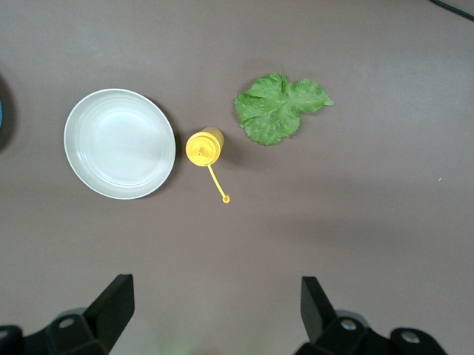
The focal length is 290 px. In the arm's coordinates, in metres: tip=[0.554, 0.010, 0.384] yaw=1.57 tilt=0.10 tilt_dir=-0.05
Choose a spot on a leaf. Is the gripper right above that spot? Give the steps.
Leaf: pixel (270, 107)
Where the gripper would land: (232, 165)
Error right in the image ≈ 0.070 m
Error up in the image ≈ 0.106 m
Image right, in the arm's axes = (cos(yaw), sin(yaw)) = (cos(1.57), sin(1.57)) = (0.001, 1.000)
Image up, in the arm's axes = (-sin(yaw), cos(yaw)) = (-1.000, 0.001)
Move = error right × image right + error up × image up = 0.070 × (0.001, 1.000) + 0.106 × (-1.000, 0.001) = (-0.106, 0.070) m
Target = tip + move = (0.554, 0.010) + (-0.106, 0.070) = (0.448, 0.080) m
Distance to move = √((-0.106)² + 0.070²) = 0.127 m
Lined up (within 0.02 m)? 0.127 ≥ 0.02, so no
